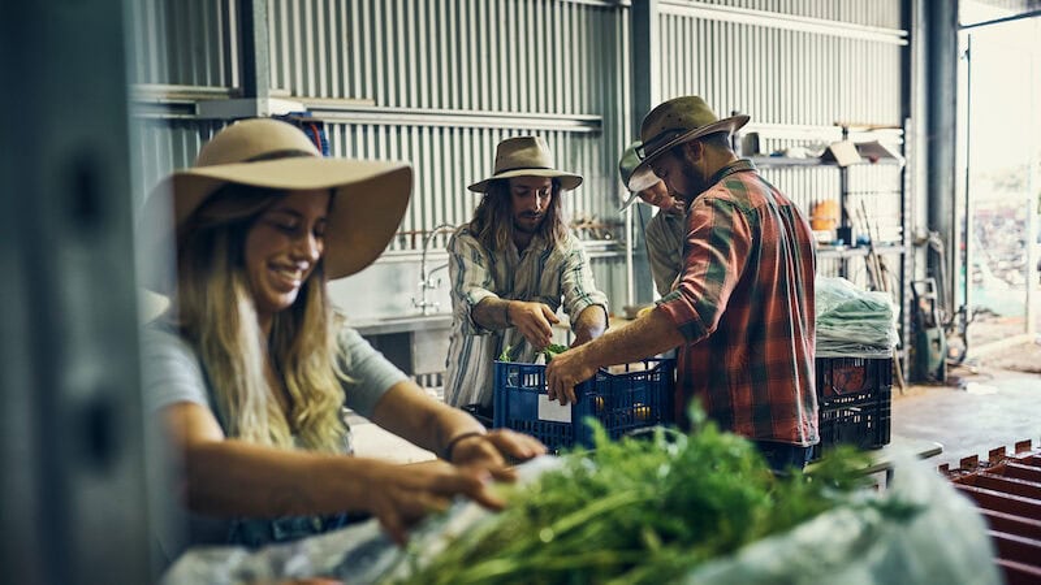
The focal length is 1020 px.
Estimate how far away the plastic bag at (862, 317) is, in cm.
377.1
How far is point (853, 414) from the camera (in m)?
3.828
